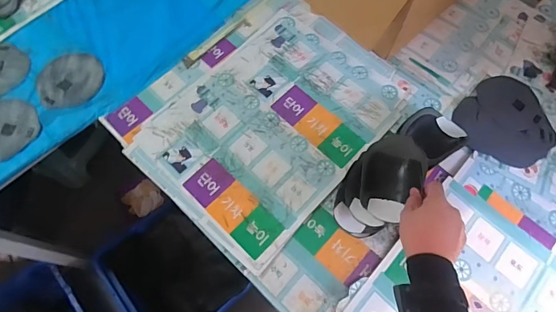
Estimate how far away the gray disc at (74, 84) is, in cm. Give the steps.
Edge pixels: (36, 80), (104, 79)
Physical size ≈ 15.8 cm
Size in pixels = √((104 - 36)² + (80 - 79)²) = 68 px
Focal length ≈ 380 px
Depth = focal length · physical size / size in pixels = 380 · 15.8 / 68 = 88.3 cm
